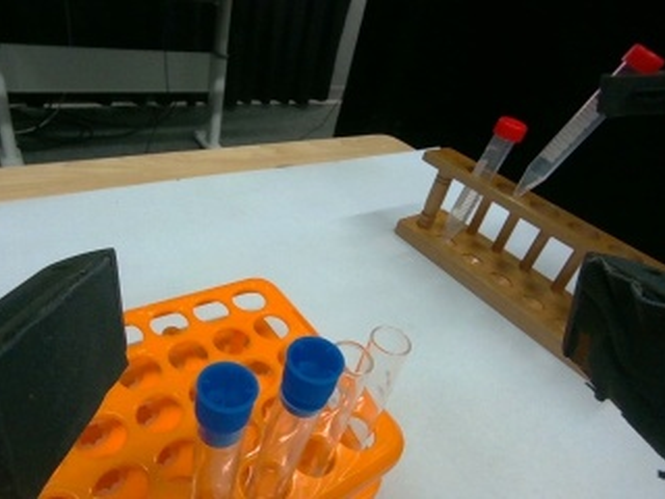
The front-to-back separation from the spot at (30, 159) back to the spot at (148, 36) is thirty centimetres.
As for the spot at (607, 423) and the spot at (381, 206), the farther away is the spot at (381, 206).
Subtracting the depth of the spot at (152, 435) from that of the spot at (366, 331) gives fifteen centimetres.
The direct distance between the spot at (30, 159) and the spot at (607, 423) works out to one hundred seventy-eight centimetres.
